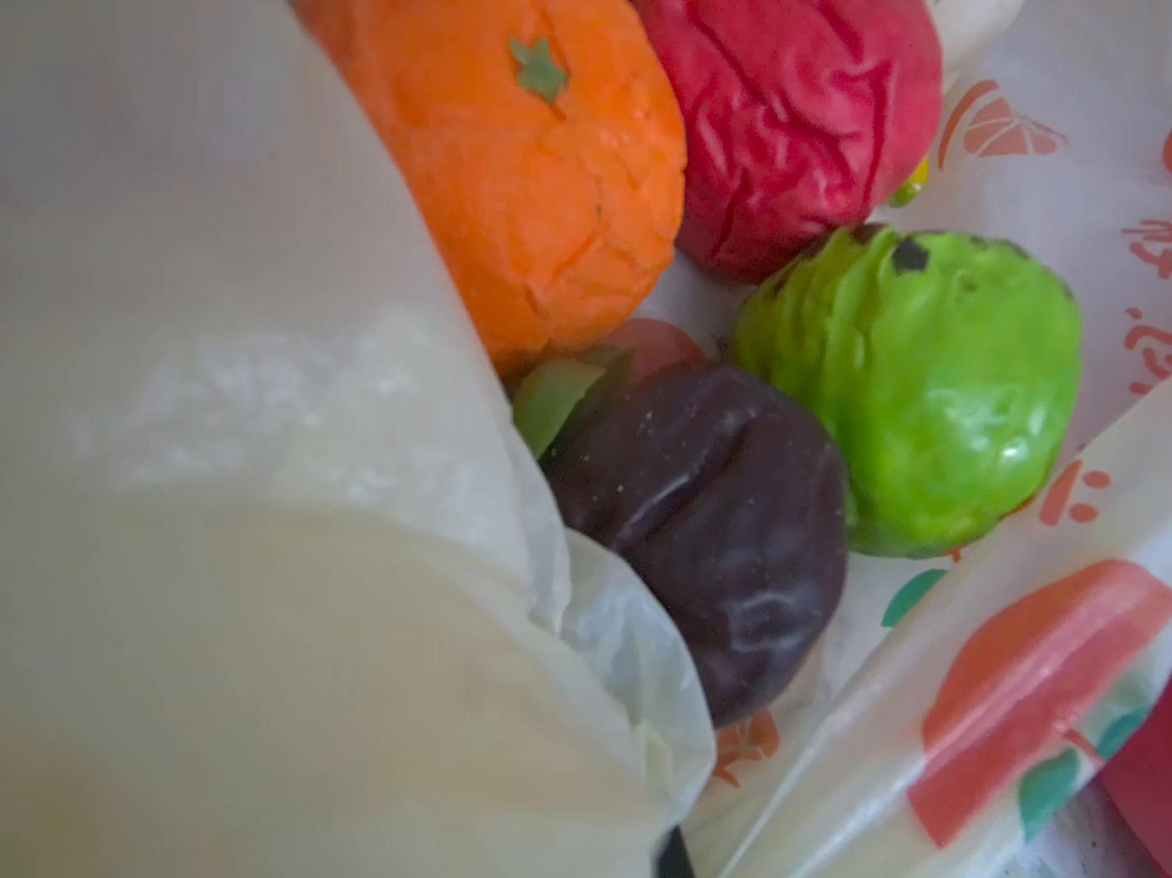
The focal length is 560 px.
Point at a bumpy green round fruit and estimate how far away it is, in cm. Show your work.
Location: (917, 336)
Endpoints: (841, 230), (1016, 507)
Size in pixels = sqrt((1016 - 841)**2 + (507 - 230)**2) = 328 px
Real size ~ 5.9 cm
Distance = focal length * real size / size in pixels = 560 * 5.9 / 328 = 10.1 cm
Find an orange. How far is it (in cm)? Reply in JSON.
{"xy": [516, 98], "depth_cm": 7.8}
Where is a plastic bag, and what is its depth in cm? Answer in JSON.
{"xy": [956, 715], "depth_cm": 8.9}
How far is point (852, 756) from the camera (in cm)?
9.2
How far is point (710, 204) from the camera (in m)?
0.119
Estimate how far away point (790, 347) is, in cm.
10.7
